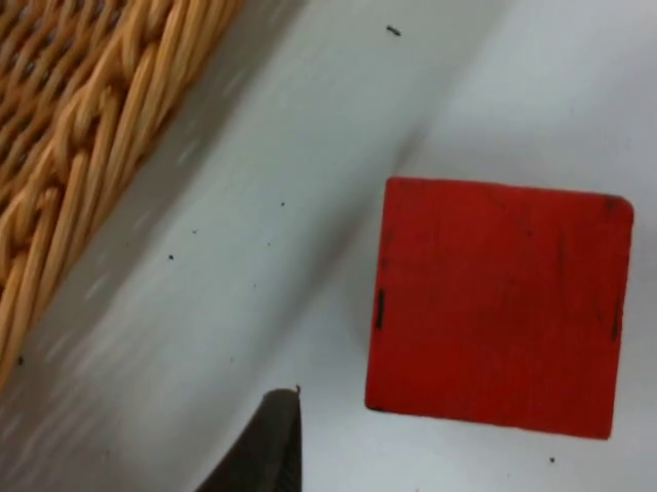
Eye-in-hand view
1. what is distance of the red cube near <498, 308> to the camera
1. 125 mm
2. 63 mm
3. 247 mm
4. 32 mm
1
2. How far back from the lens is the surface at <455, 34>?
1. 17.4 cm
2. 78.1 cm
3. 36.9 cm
1
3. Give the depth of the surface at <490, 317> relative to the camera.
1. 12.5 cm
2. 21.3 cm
1
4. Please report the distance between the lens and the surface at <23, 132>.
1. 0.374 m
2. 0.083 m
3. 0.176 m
3
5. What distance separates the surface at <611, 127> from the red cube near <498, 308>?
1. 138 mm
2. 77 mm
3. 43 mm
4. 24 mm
2
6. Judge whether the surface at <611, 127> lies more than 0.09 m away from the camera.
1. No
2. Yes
2
